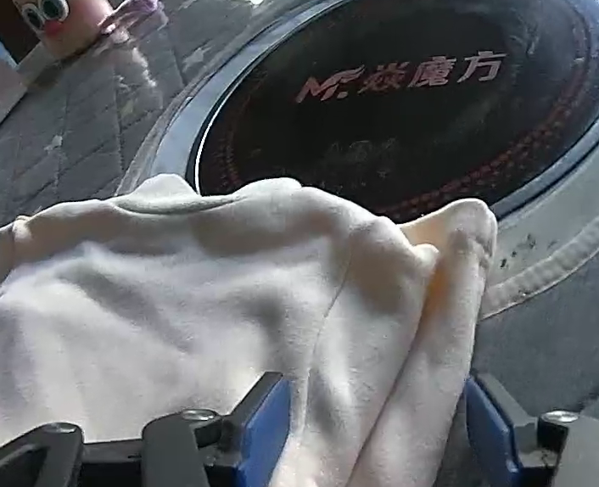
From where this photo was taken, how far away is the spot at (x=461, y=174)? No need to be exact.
Maybe 9 inches.

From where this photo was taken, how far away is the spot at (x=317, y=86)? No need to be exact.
Maybe 13 inches.

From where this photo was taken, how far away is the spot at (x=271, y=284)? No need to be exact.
Maybe 7 inches.

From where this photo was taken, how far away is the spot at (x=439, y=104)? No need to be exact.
Maybe 11 inches.

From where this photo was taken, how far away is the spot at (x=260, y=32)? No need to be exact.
Maybe 17 inches.

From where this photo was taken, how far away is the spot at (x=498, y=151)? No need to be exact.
Maybe 9 inches.

